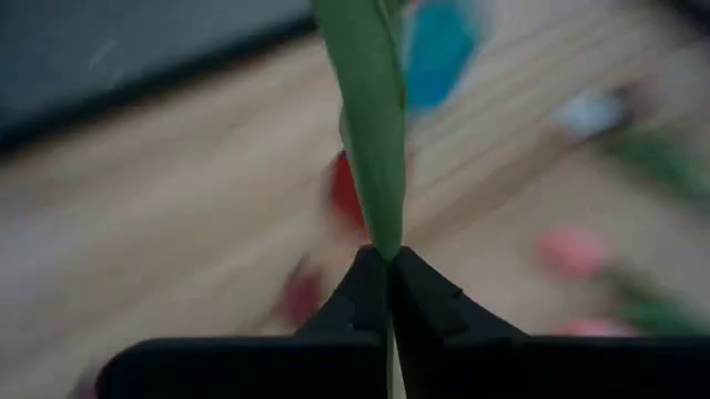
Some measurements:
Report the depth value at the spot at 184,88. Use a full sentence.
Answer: Along the camera's viewing axis, the spot at 184,88 is 36.7 cm out.
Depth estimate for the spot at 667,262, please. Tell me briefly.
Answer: The camera depth at the spot at 667,262 is 31.7 cm.
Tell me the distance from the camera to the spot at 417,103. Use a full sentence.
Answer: The distance between the lens and the spot at 417,103 is 37.1 cm.
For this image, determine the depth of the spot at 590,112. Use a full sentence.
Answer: The range from the camera to the spot at 590,112 is 39.7 cm.
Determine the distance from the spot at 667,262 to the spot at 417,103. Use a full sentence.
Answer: The spot at 667,262 and the spot at 417,103 sit about 27.0 cm from each other.
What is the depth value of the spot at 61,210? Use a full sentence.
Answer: The camera sees the spot at 61,210 at a depth of 29.7 cm.
